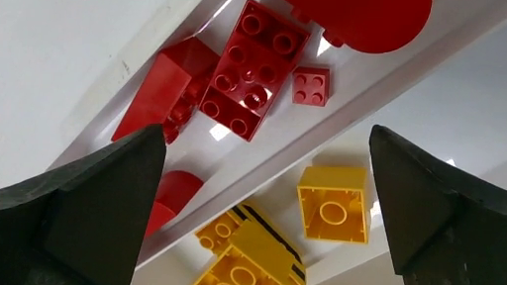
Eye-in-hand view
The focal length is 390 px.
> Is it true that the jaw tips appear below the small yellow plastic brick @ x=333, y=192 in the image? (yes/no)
no
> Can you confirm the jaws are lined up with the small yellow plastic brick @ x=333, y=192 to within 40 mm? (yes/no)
no
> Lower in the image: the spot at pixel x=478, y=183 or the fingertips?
the spot at pixel x=478, y=183
